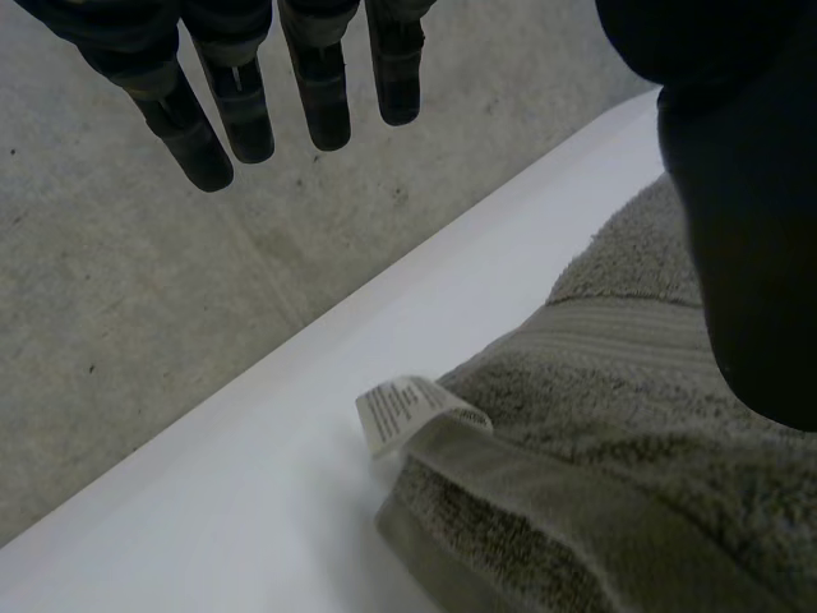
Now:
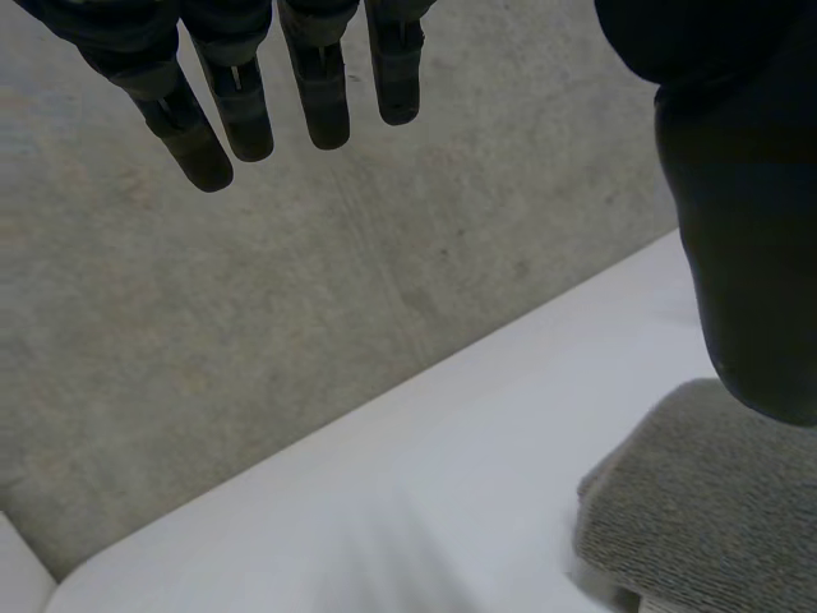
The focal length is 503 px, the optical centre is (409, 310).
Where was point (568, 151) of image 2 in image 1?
[432, 55]
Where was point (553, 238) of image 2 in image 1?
[431, 157]
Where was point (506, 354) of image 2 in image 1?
[389, 288]
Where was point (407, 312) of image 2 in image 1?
[265, 261]
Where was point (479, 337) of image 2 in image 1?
[362, 283]
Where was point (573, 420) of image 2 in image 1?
[464, 327]
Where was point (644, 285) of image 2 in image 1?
[538, 187]
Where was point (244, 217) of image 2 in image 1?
[6, 155]
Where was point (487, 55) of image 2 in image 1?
out of view
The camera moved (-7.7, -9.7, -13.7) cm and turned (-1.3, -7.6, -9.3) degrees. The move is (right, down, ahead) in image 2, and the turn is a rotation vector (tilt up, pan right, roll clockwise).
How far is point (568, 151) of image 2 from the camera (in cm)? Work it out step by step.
In image 1: (432, 55)
Lens distortion: small
Corrected for the turn = (432, 55) rotated by (1.3, 7.6, 9.3) degrees = (544, 48)
Disparity in y = 48 - 151 = -103 px
Pixels from centre = 48 - 310 = -262 px
Depth = (focal length × move down - pixels from centre × move ahead) / disparity = (503 × (-9.7) - (-262) × (-13.7)) / (-103) = (-4879.1 - 3589.4) / (-103) = -8468.5 / (-103) = 82.2 cm
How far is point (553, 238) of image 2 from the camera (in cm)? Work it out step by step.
In image 1: (431, 157)
Lens distortion: small
Corrected for the turn = (431, 157) rotated by (1.3, 7.6, 9.3) degrees = (525, 153)
Disparity in y = 153 - 238 = -85 px
Pixels from centre = 153 - 310 = -157 px
Depth = (focal length × move down - pixels from centre × move ahead) / disparity = (503 × (-9.7) - (-157) × (-13.7)) / (-85) = (-4879.1 - 2150.9) / (-85) = -7030 / (-85) = 82.7 cm
